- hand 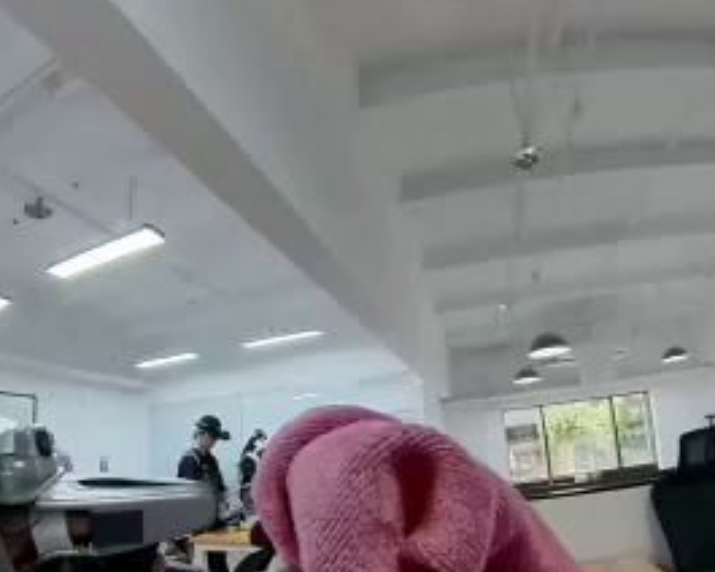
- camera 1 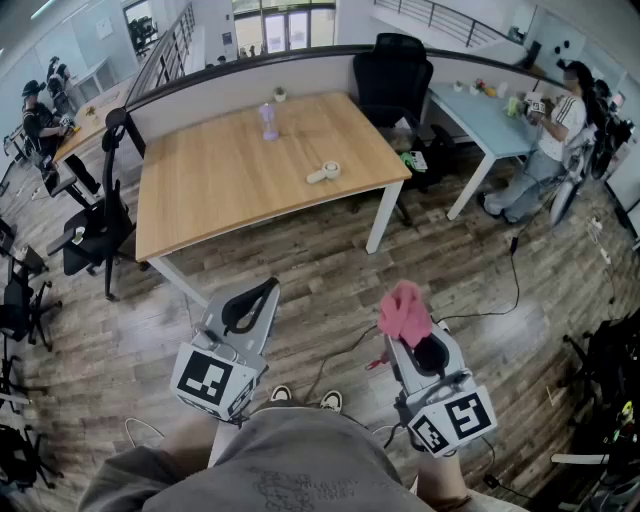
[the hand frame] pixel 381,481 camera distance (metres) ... 0.08
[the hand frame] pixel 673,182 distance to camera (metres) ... 3.82
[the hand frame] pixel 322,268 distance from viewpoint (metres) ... 2.26
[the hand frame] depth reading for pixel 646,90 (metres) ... 2.87
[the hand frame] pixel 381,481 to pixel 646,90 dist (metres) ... 4.05
